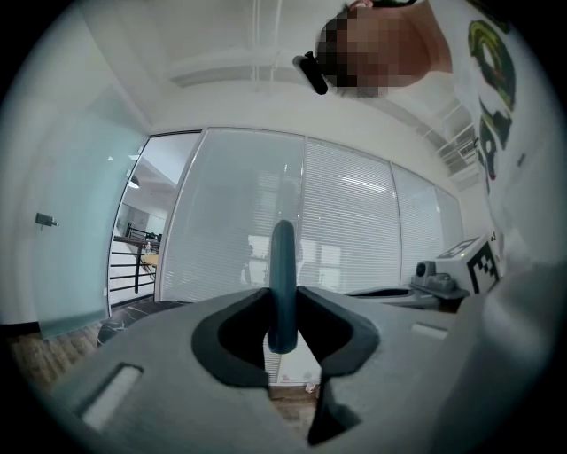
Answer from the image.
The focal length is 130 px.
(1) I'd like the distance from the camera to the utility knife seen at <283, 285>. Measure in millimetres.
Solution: It's 97 mm away.
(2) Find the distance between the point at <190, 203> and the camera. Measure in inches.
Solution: Somewhere near 40.5 in.
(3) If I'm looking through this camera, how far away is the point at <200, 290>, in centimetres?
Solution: Roughly 89.9 cm.
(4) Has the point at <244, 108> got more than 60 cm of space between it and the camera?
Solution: Yes
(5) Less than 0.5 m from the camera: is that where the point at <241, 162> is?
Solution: No
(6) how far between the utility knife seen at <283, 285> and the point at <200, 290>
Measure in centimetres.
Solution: About 114.2 cm, straight-line.
